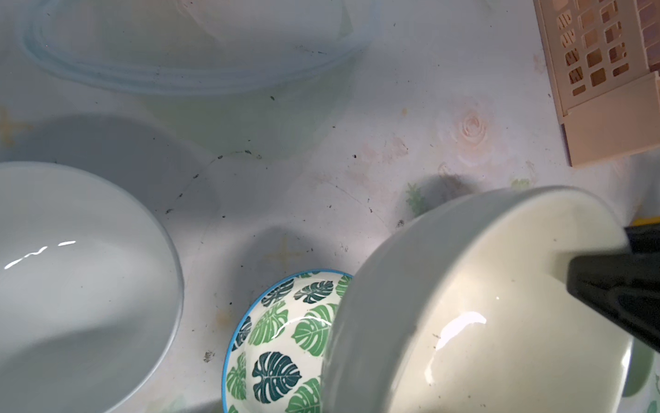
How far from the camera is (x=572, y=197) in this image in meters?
0.097

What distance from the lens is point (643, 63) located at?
0.323 m

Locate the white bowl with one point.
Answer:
[30,303]

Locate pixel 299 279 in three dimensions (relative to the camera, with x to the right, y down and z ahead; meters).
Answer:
(-0.020, 0.047, 0.207)

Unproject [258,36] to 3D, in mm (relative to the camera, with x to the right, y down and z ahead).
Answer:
(-56, -125, 269)

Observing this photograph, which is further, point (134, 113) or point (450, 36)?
point (450, 36)

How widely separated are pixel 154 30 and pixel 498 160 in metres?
0.341

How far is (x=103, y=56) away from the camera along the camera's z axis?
0.748 ft

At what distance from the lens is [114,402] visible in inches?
5.99

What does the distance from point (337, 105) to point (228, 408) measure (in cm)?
23.2

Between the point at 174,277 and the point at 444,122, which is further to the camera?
the point at 444,122

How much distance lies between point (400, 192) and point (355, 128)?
69 mm

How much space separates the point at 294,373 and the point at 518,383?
0.513 feet

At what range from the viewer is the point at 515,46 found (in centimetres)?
38.7

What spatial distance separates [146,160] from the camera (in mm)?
226

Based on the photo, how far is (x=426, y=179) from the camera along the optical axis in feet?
1.022

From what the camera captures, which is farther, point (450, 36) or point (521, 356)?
point (450, 36)

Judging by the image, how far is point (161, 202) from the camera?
0.225 metres
